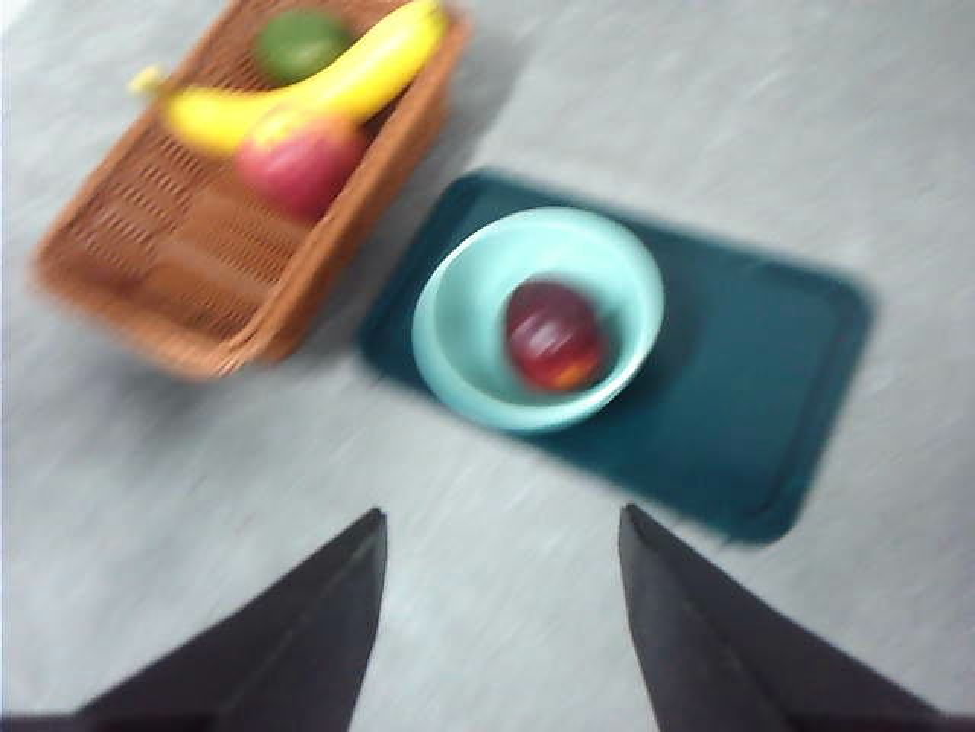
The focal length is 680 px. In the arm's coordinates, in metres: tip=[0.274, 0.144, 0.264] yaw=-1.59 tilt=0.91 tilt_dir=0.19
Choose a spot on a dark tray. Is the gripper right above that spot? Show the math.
Dark tray: pixel (716, 433)
Spot straight below the gripper: (628, 667)
Offset right in the picture ≈ 0.056 m
Offset up in the picture ≈ 0.110 m
Picture right, in the arm's axes = (cos(yaw), sin(yaw)) = (cos(-1.59), sin(-1.59)) = (-0.019, -1.000)
Picture up, in the arm's axes = (-sin(yaw), cos(yaw)) = (1.000, -0.019)
Move = offset right · picture right + offset up · picture up = 0.056 · (-0.019, -1.000) + 0.110 · (1.000, -0.019) = (0.109, -0.058) m
Goal = tip + move = (0.274, 0.144) + (0.109, -0.058) = (0.383, 0.086) m
Distance to move = √(0.109² + (-0.058)²) = 0.123 m
Lined up (within 0.02 m)? 0.123 ≥ 0.02, so no
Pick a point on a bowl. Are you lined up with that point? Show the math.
Bowl: pixel (576, 247)
Spot straight below the gripper: (628, 667)
Offset right in the picture ≈ -0.005 m
Offset up in the picture ≈ 0.205 m
Picture right, in the arm's axes = (cos(yaw), sin(yaw)) = (cos(-1.59), sin(-1.59)) = (-0.019, -1.000)
Picture up, in the arm's axes = (-sin(yaw), cos(yaw)) = (1.000, -0.019)
Move = offset right · picture right + offset up · picture up = -0.005 · (-0.019, -1.000) + 0.205 · (1.000, -0.019) = (0.205, 0.001) m
Goal = tip + move = (0.274, 0.144) + (0.205, 0.001) = (0.479, 0.145) m
Distance to move = √(0.205² + 0.001²) = 0.205 m
Lined up (within 0.02 m)? 0.205 ≥ 0.02, so no
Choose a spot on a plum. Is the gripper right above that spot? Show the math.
Plum: pixel (553, 336)
Spot straight below the gripper: (628, 667)
Offset right in the picture ≈ -0.018 m
Offset up in the picture ≈ 0.145 m
Picture right, in the arm's axes = (cos(yaw), sin(yaw)) = (cos(-1.59), sin(-1.59)) = (-0.019, -1.000)
Picture up, in the arm's axes = (-sin(yaw), cos(yaw)) = (1.000, -0.019)
Move = offset right · picture right + offset up · picture up = -0.018 · (-0.019, -1.000) + 0.145 · (1.000, -0.019) = (0.145, 0.015) m
Goal = tip + move = (0.274, 0.144) + (0.145, 0.015) = (0.419, 0.159) m
Distance to move = √(0.145² + 0.015²) = 0.146 m
Lined up (within 0.02 m)? 0.146 ≥ 0.02, so no
